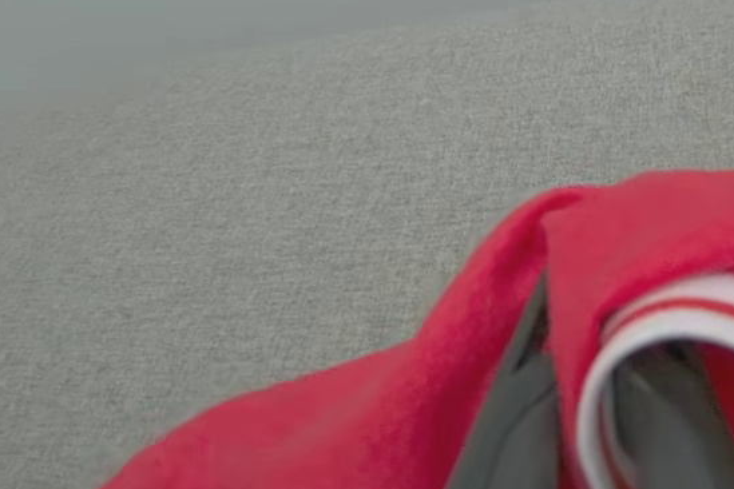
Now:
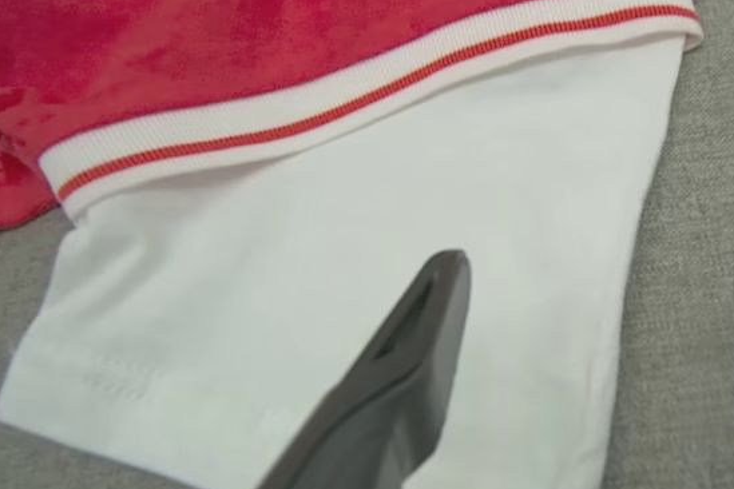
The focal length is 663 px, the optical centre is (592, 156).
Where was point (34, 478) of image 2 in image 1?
out of view
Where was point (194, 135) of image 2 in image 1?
out of view
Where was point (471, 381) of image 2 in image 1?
out of view
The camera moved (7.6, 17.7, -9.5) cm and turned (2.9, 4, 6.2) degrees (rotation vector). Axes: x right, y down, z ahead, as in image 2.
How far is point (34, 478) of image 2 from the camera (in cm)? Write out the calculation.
Same point in image 1: out of view, so can't triangulate
Depth: about 12.8 cm
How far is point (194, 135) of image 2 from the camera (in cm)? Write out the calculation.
Same point in image 1: out of view, so can't triangulate
Depth: about 14.6 cm
